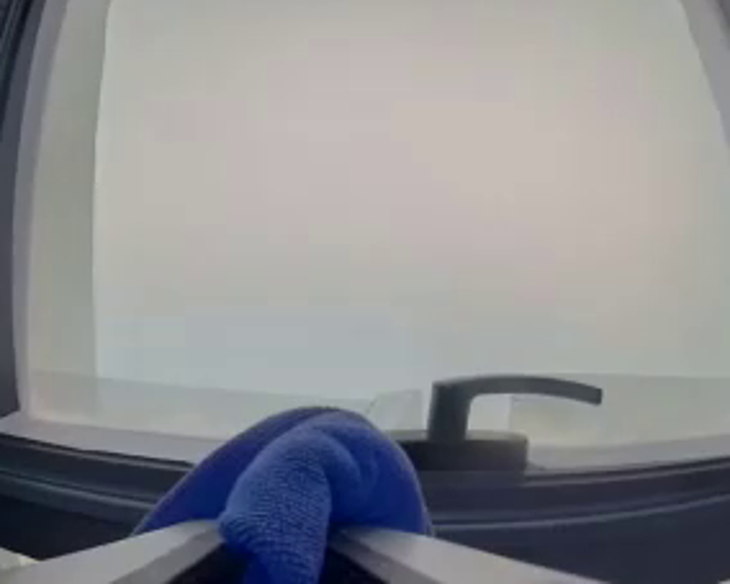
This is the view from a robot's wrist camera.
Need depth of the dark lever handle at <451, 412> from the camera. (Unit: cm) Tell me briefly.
The distance between the lens and the dark lever handle at <451, 412> is 26.0 cm.
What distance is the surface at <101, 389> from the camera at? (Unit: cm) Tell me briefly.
Looking through the camera, the surface at <101, 389> is about 28.2 cm away.
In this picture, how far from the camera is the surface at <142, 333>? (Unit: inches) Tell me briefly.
Seen from the camera, the surface at <142, 333> lies at a depth of 11.4 in.
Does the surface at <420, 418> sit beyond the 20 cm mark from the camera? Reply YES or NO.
YES
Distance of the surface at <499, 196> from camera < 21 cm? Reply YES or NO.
NO
